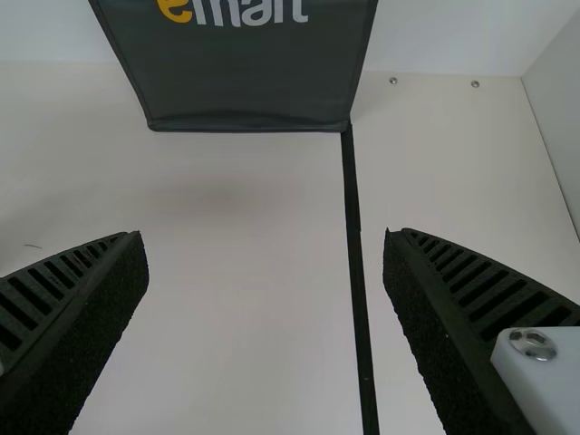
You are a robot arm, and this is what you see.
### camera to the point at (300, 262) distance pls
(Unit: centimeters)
Approx. 45.2 centimeters

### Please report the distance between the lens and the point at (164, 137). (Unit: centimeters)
Approx. 52.4 centimeters

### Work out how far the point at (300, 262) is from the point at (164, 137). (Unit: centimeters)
Approx. 27.5 centimeters

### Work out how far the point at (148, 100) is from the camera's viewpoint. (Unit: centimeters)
Approx. 47.9 centimeters

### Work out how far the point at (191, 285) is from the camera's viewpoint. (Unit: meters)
Approx. 0.432 meters

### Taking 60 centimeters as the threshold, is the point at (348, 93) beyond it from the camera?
No

